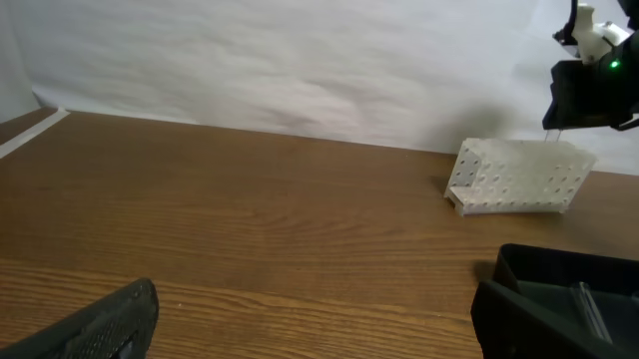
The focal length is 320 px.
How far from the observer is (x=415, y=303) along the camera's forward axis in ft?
1.037

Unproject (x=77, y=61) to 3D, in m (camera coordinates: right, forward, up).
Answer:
(-0.442, 0.603, 0.224)

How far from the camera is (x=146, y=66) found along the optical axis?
59.5cm

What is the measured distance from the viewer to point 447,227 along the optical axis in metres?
0.428

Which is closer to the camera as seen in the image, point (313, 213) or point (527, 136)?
point (313, 213)

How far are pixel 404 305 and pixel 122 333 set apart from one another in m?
0.280

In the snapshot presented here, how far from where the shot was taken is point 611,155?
60.8 cm

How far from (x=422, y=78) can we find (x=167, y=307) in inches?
20.62

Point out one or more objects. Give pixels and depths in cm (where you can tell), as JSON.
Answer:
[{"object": "rack", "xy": [519, 178], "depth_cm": 43.7}, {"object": "white backdrop", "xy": [301, 60], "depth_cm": 57.1}, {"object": "thin tube", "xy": [551, 137]}]

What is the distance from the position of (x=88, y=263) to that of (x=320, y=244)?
0.789ft

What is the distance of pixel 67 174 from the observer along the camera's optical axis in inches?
17.82

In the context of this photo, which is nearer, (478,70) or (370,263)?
(370,263)

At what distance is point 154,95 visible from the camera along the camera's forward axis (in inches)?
24.48

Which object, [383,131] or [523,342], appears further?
[383,131]

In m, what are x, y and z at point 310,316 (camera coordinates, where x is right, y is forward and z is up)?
(-0.002, 0.292, -0.123)

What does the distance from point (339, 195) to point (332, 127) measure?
20.3 centimetres

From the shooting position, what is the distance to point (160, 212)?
0.399m

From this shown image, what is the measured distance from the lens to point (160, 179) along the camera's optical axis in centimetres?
46.5
